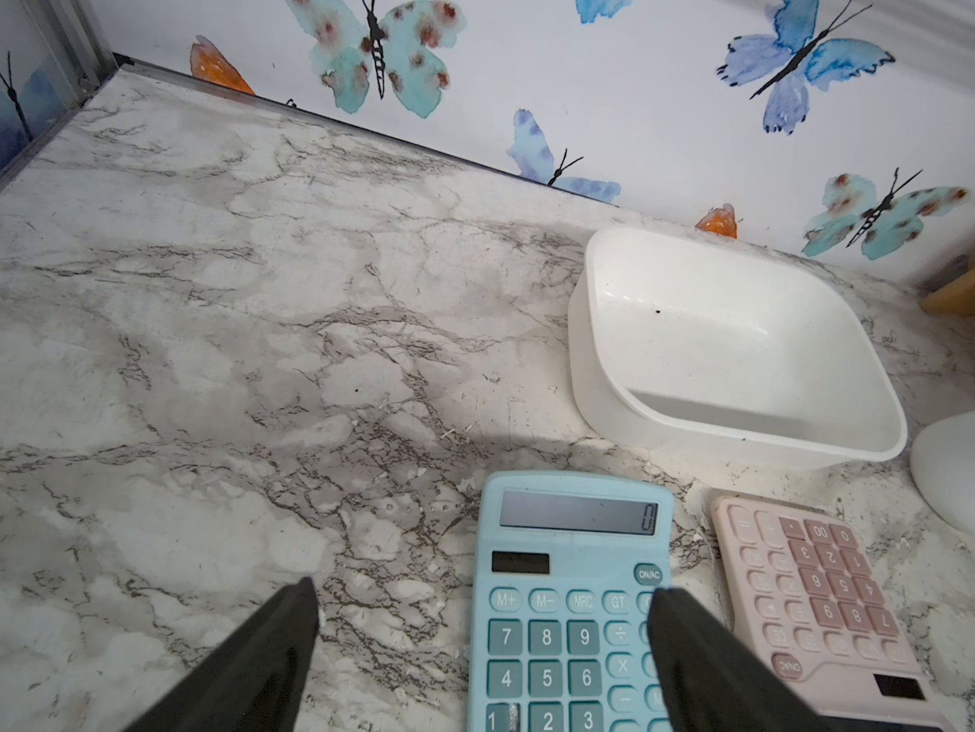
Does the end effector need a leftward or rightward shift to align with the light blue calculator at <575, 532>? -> right
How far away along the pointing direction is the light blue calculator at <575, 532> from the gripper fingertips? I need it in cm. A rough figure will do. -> roughly 11cm
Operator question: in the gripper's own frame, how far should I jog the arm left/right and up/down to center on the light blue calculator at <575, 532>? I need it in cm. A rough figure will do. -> right: 5cm, down: 10cm
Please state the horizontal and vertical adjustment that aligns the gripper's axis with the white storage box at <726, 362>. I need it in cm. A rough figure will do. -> right: 22cm, down: 7cm
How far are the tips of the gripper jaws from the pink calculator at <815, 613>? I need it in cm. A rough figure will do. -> roughly 28cm
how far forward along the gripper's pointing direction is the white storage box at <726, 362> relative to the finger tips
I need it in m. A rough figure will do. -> roughly 0.27m
